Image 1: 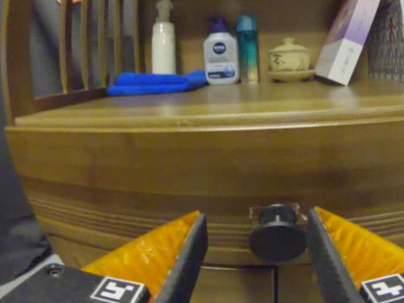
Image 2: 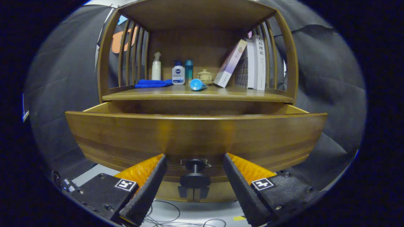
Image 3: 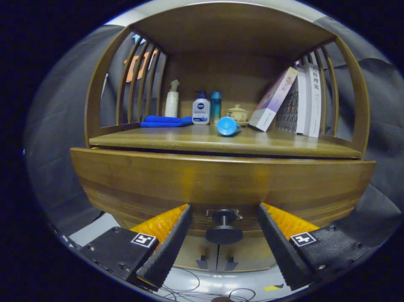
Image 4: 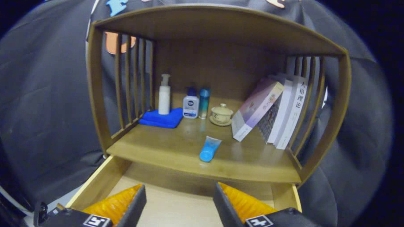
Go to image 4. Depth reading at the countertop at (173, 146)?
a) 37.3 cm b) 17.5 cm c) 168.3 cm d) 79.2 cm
a)
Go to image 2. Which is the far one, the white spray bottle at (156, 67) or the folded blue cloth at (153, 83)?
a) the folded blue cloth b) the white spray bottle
b)
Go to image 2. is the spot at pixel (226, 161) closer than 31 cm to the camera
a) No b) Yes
b)
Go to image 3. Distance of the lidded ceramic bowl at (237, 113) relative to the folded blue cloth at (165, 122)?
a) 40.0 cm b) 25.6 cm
b)
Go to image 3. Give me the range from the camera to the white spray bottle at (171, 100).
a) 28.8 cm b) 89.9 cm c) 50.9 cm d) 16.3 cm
c)
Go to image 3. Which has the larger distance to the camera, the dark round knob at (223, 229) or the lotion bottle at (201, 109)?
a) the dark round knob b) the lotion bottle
b)
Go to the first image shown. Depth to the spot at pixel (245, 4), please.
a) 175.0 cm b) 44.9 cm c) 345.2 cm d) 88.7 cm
b)
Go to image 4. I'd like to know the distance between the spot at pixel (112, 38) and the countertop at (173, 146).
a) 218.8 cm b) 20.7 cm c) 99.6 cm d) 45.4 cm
c)
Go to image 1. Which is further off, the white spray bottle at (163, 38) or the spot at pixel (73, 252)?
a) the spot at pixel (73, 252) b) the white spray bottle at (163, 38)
b)
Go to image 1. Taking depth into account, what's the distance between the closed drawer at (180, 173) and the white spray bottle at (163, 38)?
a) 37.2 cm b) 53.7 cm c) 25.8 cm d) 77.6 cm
a)
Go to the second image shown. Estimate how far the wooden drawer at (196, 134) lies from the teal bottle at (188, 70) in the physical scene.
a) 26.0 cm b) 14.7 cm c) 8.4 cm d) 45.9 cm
d)
